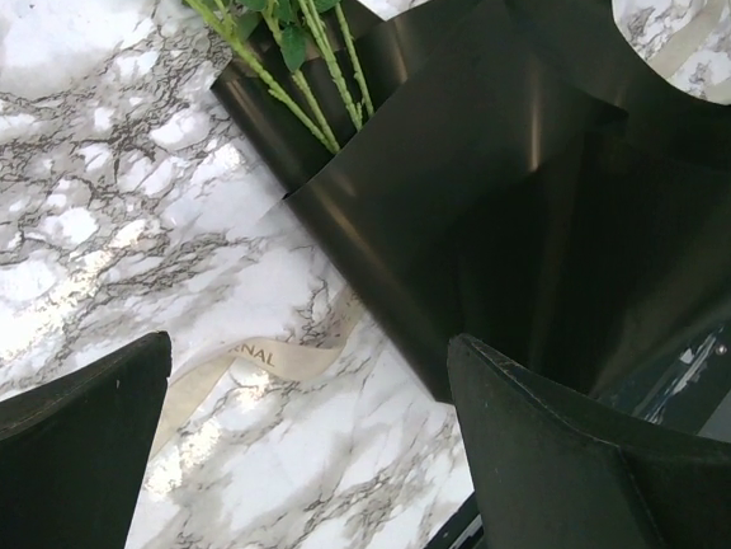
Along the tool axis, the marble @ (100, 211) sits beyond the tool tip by 154 mm.
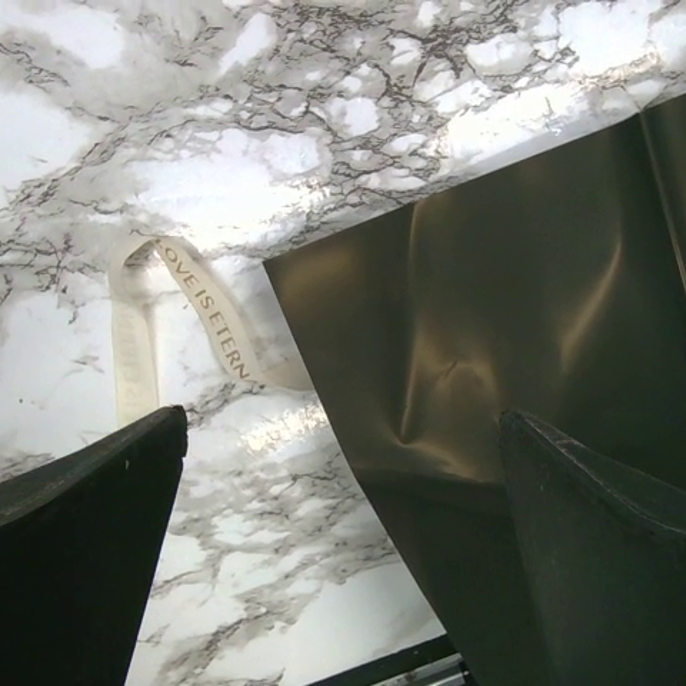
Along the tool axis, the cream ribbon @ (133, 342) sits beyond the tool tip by 142 mm.
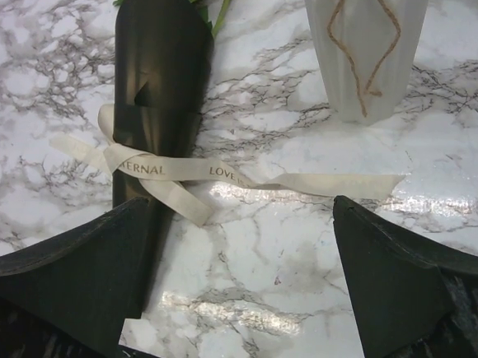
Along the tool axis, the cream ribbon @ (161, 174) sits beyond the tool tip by 139 mm.
